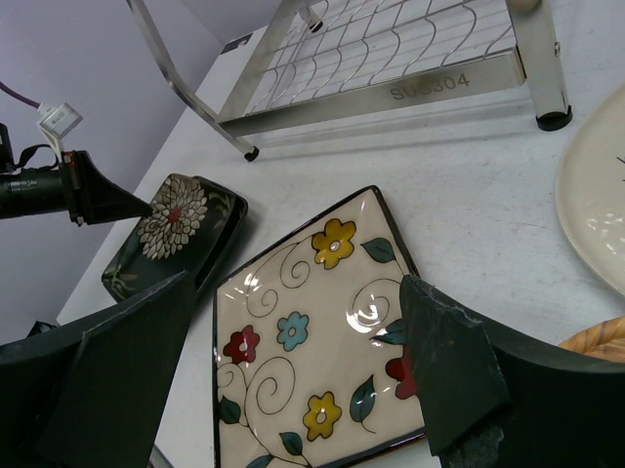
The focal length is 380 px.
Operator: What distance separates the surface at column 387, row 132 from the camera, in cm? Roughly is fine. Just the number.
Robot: 40
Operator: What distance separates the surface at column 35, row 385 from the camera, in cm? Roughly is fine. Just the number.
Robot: 6
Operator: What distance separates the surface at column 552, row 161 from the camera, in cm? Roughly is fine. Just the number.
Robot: 28
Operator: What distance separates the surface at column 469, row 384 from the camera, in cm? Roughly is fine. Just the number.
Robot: 9
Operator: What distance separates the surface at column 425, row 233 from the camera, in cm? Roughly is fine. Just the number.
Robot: 31
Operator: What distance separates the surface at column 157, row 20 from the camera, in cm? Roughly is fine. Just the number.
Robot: 82
